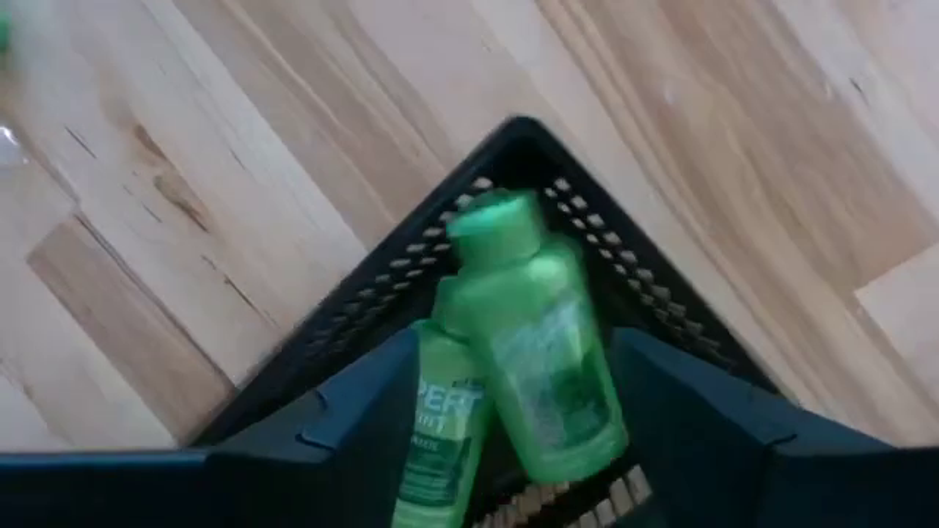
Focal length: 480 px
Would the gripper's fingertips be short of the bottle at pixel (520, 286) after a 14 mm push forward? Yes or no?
yes
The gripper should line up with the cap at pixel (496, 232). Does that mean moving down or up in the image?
up
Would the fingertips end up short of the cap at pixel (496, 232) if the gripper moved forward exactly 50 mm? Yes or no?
no
